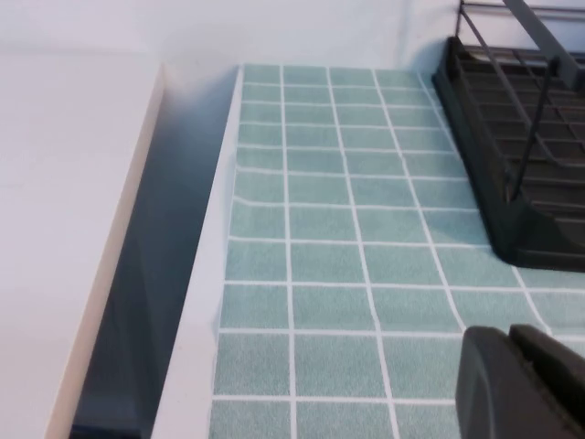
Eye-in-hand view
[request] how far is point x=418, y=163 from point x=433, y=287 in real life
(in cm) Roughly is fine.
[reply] 14 cm.
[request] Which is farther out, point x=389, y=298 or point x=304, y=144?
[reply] Point x=304, y=144.
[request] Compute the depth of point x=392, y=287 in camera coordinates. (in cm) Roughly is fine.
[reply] 32 cm.
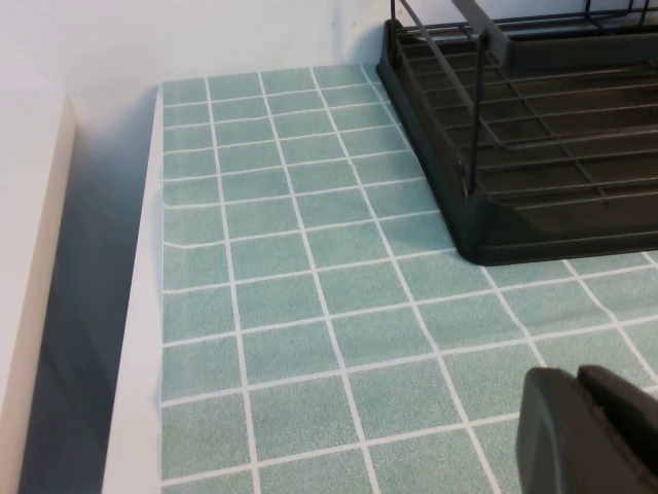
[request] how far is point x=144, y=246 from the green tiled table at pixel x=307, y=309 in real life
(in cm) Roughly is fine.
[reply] 11 cm.
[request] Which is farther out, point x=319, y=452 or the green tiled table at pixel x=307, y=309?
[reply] The green tiled table at pixel x=307, y=309.
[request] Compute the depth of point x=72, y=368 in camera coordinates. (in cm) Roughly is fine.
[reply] 73 cm.
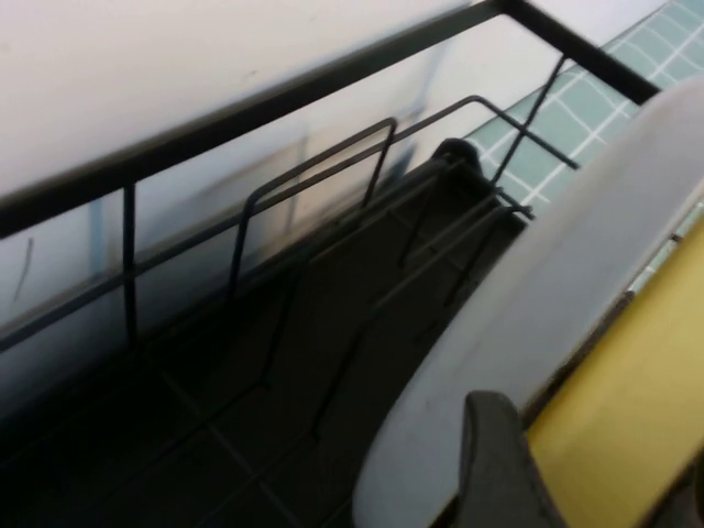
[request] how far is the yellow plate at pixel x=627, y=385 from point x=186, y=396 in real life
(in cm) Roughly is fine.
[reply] 22 cm.
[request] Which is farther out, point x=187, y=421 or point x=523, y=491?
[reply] Point x=187, y=421.
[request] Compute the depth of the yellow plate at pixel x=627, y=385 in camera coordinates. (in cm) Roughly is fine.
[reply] 12 cm.
